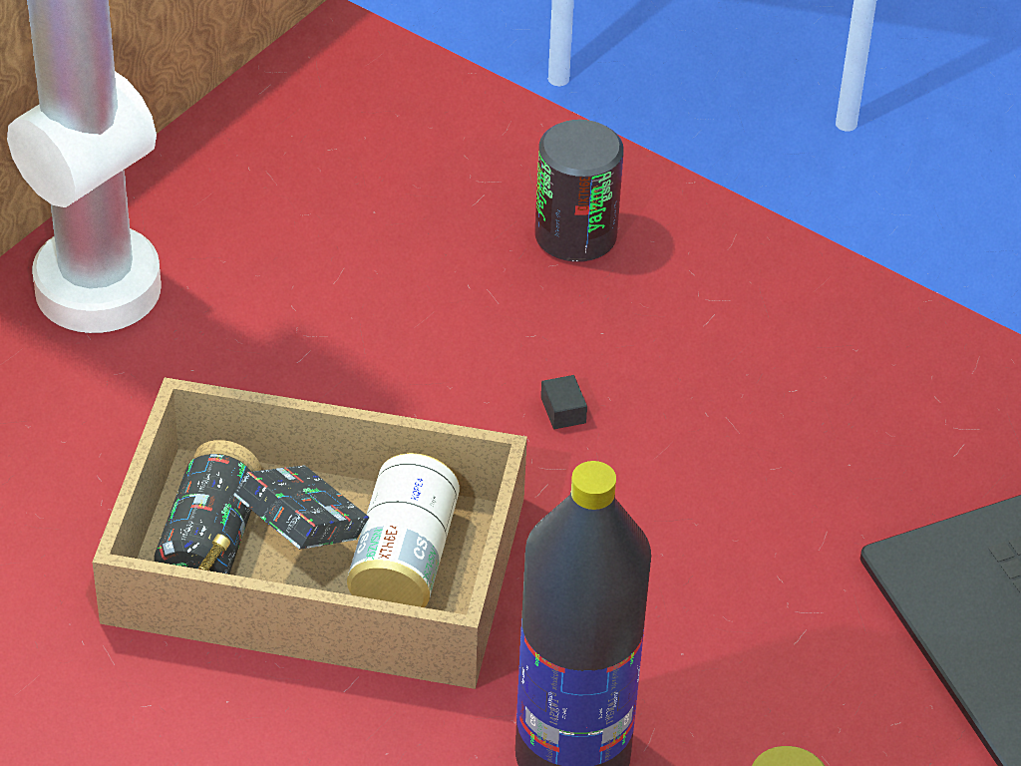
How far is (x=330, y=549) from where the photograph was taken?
7.361ft

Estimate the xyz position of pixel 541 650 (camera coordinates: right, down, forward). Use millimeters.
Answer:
(22, 189, 1976)

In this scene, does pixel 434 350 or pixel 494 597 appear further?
pixel 434 350

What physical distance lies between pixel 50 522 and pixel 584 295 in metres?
0.52

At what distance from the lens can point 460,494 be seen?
7.501ft

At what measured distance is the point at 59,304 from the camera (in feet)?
7.83

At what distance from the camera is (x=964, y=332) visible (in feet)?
8.00

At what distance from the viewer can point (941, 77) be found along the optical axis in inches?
145.48

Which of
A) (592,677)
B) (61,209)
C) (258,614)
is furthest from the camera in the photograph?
(61,209)

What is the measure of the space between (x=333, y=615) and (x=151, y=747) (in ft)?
0.55

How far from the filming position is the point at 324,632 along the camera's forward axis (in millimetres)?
2141

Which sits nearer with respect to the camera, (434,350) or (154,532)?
(154,532)

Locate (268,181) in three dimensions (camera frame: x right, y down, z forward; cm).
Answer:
(-22.0, -18.4, 254.8)

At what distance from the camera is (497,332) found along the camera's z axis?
2422 mm

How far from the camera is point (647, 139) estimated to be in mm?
3592

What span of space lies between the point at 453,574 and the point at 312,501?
0.462 ft

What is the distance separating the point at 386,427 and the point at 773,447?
1.094 feet
